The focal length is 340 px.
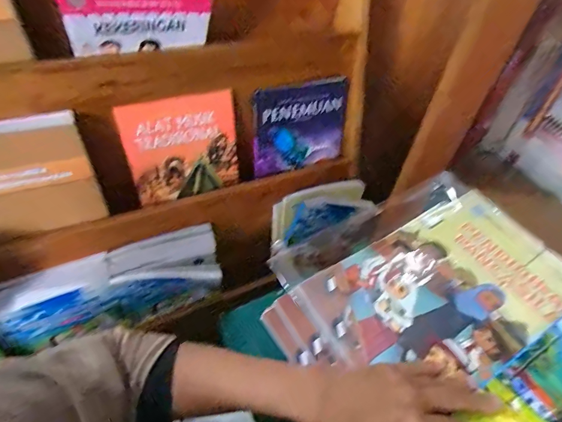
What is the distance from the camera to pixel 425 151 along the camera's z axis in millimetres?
663

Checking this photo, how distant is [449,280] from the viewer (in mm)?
370

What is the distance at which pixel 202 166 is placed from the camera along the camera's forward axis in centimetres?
70.8

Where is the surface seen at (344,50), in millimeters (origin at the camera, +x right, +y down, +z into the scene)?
(136, -341, 727)

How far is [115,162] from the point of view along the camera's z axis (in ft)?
2.052

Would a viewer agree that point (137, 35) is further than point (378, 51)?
No

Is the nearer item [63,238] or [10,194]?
[10,194]

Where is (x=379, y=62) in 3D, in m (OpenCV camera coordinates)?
(0.279, -0.420, 0.967)

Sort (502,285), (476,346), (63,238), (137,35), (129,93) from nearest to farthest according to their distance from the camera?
1. (476,346)
2. (502,285)
3. (137,35)
4. (129,93)
5. (63,238)

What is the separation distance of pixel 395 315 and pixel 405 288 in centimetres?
3.5

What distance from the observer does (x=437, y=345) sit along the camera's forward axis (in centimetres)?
31.9

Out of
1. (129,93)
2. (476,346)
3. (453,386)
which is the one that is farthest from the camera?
(129,93)

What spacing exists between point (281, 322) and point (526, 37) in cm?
63.7

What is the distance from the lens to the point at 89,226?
2.131ft

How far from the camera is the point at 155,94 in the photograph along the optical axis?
605 millimetres

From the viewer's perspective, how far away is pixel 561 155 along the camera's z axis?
631 mm

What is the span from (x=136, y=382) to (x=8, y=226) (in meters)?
0.476

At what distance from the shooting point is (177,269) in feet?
2.289

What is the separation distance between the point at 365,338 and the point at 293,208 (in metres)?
0.486

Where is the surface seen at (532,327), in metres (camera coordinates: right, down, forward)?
(0.251, 0.116, 0.341)

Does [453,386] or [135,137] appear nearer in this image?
[453,386]

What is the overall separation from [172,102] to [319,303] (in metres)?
0.471

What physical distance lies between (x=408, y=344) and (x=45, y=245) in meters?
0.637
